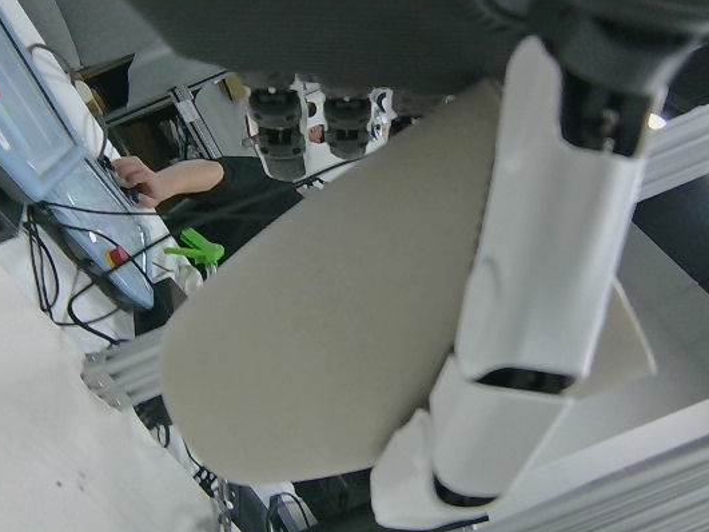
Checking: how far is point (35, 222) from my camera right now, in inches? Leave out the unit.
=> 31.4
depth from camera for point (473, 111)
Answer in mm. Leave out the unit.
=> 104
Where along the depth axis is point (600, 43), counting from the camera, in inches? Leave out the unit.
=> 2.7
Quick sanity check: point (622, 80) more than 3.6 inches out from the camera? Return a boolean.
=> False
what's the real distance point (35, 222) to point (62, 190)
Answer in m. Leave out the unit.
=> 0.058
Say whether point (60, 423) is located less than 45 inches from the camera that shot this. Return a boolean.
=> True
